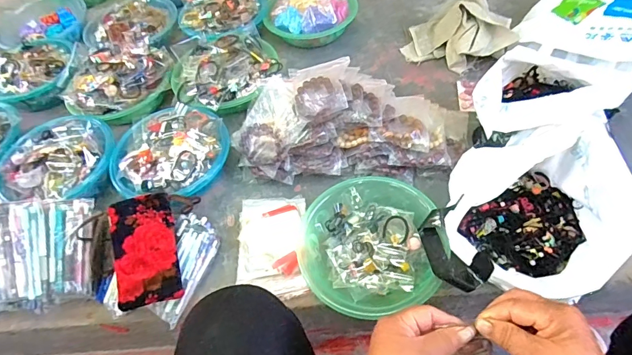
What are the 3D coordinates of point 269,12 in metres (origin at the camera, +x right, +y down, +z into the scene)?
(-0.118, -0.422, 1.031)

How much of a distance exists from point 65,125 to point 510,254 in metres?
0.84

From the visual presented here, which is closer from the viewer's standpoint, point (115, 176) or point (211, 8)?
point (115, 176)

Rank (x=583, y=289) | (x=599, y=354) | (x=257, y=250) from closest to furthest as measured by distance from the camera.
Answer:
(x=599, y=354) → (x=583, y=289) → (x=257, y=250)

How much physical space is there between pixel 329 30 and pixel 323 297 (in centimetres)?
64.8

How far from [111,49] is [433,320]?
93.0 centimetres

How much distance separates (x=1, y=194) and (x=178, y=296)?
417 millimetres

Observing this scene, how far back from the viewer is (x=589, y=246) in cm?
61.4

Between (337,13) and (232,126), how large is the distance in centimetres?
38.8

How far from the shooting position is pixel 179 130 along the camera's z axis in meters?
0.81

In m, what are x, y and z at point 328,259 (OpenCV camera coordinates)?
(0.022, 0.139, 0.700)

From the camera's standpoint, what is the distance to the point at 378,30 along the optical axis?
1059 millimetres

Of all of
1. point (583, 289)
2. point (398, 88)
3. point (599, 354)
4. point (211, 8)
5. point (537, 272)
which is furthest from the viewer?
point (211, 8)

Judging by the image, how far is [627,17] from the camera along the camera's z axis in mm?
777

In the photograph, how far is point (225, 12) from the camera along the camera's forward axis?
3.328 ft

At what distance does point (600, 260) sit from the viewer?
1.648ft

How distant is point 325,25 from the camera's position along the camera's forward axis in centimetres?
97.0

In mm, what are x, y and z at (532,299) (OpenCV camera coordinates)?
(191, 107, 351)

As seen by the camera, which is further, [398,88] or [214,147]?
[398,88]

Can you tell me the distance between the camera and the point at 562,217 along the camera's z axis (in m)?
0.66

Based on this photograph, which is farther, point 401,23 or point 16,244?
point 401,23

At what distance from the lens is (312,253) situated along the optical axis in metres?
0.70

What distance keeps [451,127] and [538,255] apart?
1.009 feet
